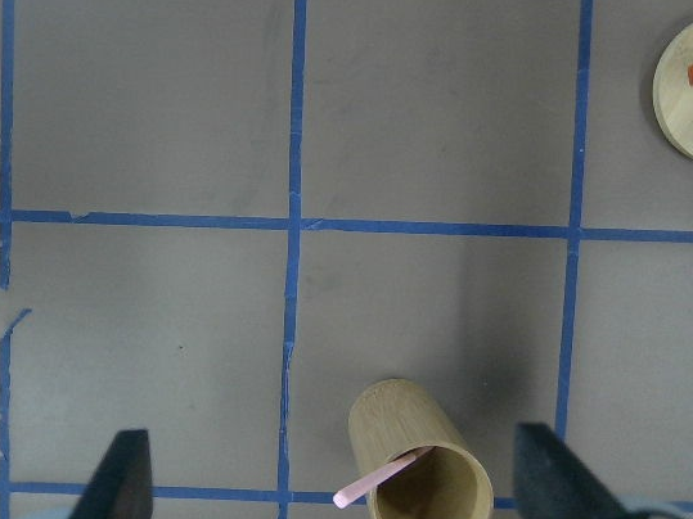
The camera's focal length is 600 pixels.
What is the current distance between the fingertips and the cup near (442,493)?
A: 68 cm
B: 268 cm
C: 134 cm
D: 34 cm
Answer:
D
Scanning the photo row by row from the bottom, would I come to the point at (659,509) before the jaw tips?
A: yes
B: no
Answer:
A
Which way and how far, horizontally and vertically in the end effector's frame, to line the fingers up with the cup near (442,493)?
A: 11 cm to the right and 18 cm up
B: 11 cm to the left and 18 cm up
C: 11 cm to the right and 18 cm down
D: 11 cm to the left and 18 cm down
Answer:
C
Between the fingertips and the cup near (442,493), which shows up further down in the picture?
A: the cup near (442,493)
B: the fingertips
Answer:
A
